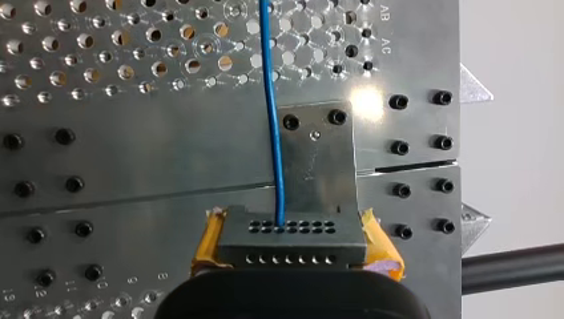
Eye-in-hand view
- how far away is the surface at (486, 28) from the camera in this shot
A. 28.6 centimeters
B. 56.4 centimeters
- A
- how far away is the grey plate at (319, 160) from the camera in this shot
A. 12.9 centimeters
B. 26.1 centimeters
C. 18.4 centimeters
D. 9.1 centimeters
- B
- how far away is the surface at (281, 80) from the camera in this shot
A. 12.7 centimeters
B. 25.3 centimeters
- B
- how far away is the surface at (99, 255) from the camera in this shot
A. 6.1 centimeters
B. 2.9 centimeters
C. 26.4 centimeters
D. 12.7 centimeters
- C
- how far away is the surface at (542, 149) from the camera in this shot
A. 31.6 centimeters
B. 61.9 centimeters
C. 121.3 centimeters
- A
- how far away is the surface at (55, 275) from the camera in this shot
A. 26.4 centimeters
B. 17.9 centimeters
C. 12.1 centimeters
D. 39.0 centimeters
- A
